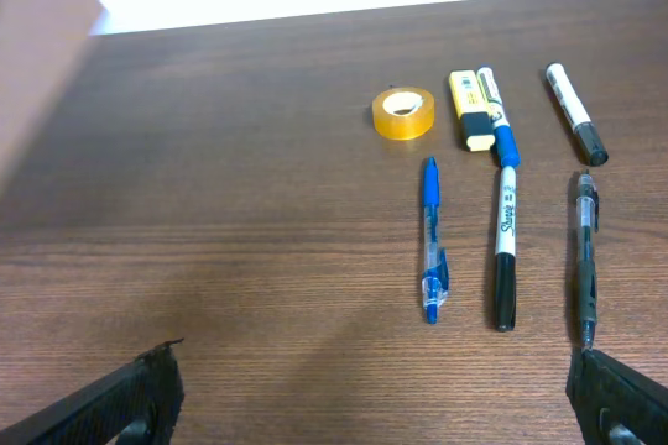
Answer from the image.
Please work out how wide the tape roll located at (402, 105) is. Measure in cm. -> roughly 5.3 centimetres
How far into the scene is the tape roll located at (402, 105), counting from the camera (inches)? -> roughly 14.0 inches
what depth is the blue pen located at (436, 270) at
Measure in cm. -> roughly 24.8 centimetres
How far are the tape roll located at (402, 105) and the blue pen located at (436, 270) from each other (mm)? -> roughly 171 millimetres
